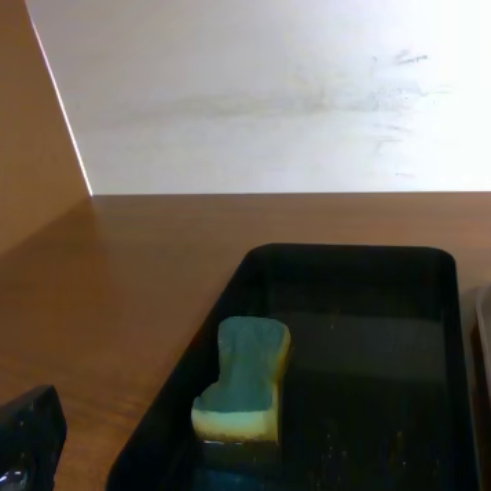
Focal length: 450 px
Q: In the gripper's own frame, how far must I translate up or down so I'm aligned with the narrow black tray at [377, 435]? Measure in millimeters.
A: down by 159 mm
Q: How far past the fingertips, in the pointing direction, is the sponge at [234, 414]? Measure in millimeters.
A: 131 mm
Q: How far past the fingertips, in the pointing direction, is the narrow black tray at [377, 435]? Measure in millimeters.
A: 132 mm
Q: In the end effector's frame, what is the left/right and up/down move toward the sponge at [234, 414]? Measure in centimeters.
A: left by 3.1 cm / down by 14.1 cm
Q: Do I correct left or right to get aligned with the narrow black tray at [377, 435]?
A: right
